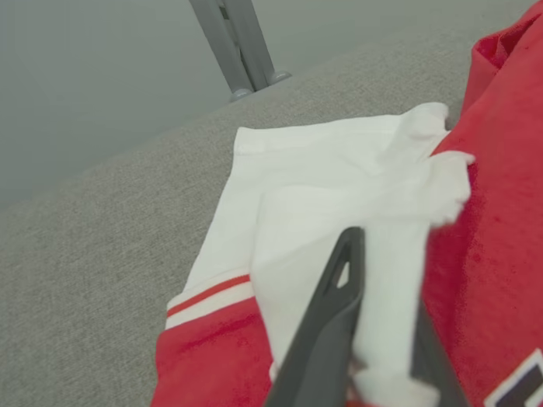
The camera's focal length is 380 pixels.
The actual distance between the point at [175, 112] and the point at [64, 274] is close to 41.0 centimeters.
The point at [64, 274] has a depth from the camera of 22.2 centimeters.
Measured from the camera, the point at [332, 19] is 59.6 centimeters away.
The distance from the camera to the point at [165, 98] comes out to 57.8 centimeters.
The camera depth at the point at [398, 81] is 25.4 centimeters.
